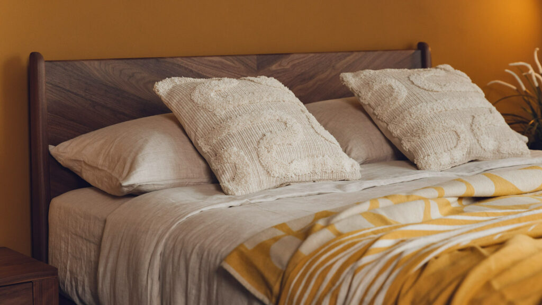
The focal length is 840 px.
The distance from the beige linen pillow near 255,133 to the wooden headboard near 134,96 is 0.61m.
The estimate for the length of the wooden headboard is 1.36m.
